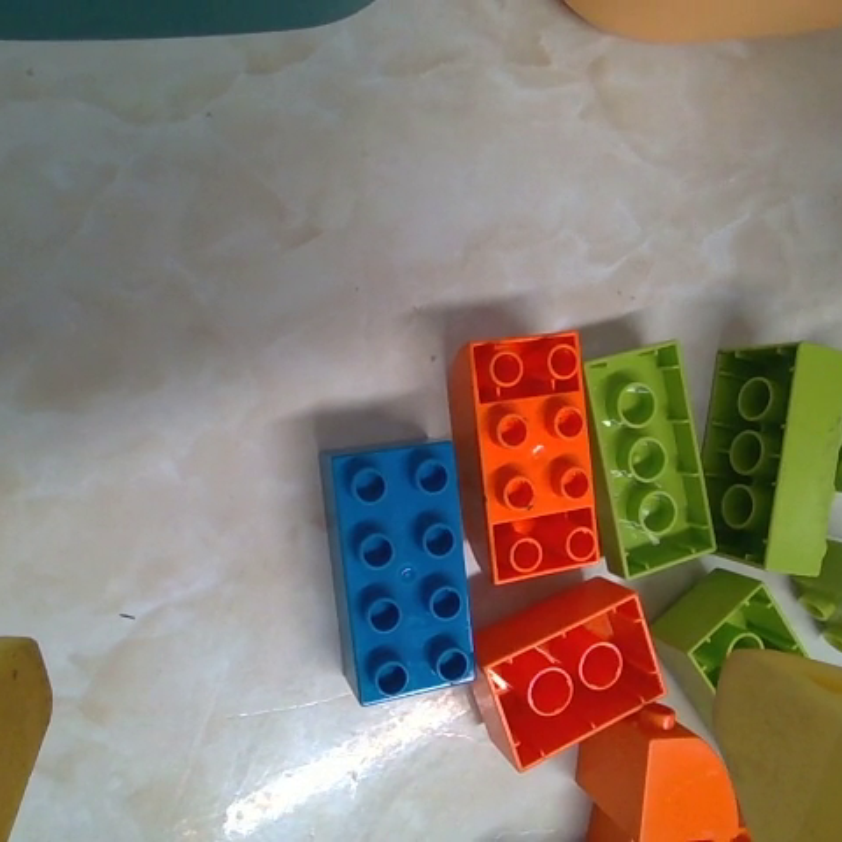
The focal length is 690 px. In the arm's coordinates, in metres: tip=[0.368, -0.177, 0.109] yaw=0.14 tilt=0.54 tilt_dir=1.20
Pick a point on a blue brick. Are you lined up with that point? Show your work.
Blue brick: pixel (399, 570)
Going straight down, the gripper lands at: (284, 557)
Error right in the image ≈ 0.026 m
Error up in the image ≈ -0.002 m
Image right, in the arm's axes = (cos(yaw), sin(yaw)) = (cos(0.14), sin(0.14)) = (0.990, 0.140)
Image up, in the arm's axes = (-sin(yaw), cos(yaw)) = (-0.140, 0.990)
Move = error right × image right + error up × image up = 0.026 × (0.990, 0.140) + (-0.002) × (-0.140, 0.990) = (0.026, 0.002) m
Target = tip + move = (0.368, -0.177) + (0.026, 0.002) = (0.394, -0.175) m
Length of the move = √(0.026² + 0.002²) = 0.026 m
Lined up (within 0.02 m)? 0.026 ≥ 0.02, so no
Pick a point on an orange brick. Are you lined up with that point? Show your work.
Orange brick: pixel (530, 453)
Going straight down, the gripper lands at: (284, 557)
Error right in the image ≈ 0.061 m
Error up in the image ≈ 0.028 m
Image right, in the arm's axes = (cos(yaw), sin(yaw)) = (cos(0.14), sin(0.14)) = (0.990, 0.140)
Image up, in the arm's axes = (-sin(yaw), cos(yaw)) = (-0.140, 0.990)
Move = error right × image right + error up × image up = 0.061 × (0.990, 0.140) + 0.028 × (-0.140, 0.990) = (0.056, 0.036) m
Target = tip + move = (0.368, -0.177) + (0.056, 0.036) = (0.424, -0.141) m
Length of the move = √(0.056² + 0.036²) = 0.067 m
Lined up (within 0.02 m)? 0.067 ≥ 0.02, so no
